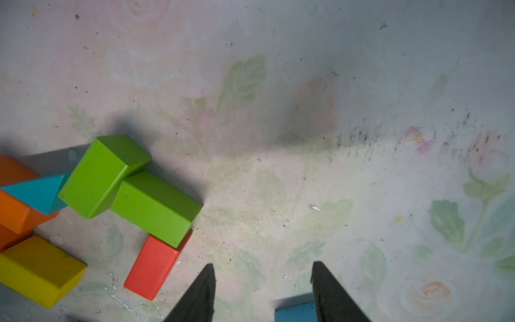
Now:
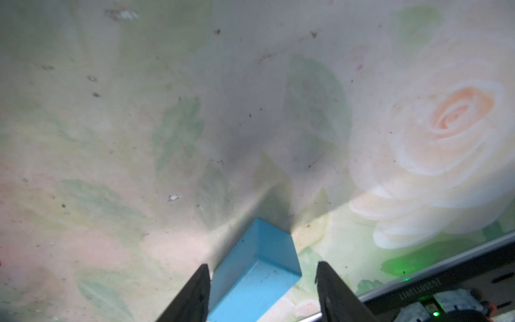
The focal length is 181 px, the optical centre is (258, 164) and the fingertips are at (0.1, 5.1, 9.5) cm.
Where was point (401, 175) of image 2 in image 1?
[400, 309]
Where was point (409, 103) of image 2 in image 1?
[412, 278]
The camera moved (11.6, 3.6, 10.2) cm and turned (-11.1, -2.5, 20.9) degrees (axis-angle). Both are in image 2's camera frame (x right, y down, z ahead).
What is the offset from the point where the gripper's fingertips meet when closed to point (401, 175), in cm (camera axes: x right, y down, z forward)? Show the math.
In image 1: (400, 309)
Lens distortion: small, but non-square pixels can throw off triangulation
Depth by eye ≈ 10.5 cm
Right of the camera = (x - centre x) * depth / focal length = (401 - 258) * 10.5 / 181 = 8.3 cm
Down from the camera = (y - centre y) * depth / focal length = (175 - 164) * 10.5 / 181 = 0.6 cm
From the fingertips = (right, down, depth) - fingertips = (8.3, 0.6, 10.5) - (0.1, 5.1, 9.5) = (8.2, -4.5, 1.0) cm
Between the fingers? no
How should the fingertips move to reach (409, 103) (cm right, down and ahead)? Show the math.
In image 1: (412, 278)
Lens distortion: small, but non-square pixels can throw off triangulation
Depth by eye ≈ 8.9 cm
Right of the camera ≈ 7.4 cm
Down from the camera ≈ -2.8 cm
From the fingertips = (right, down, depth) - fingertips = (7.4, -2.8, 8.9) - (0.1, 5.1, 9.5) = (7.3, -7.9, -0.6) cm
Between the fingers? no
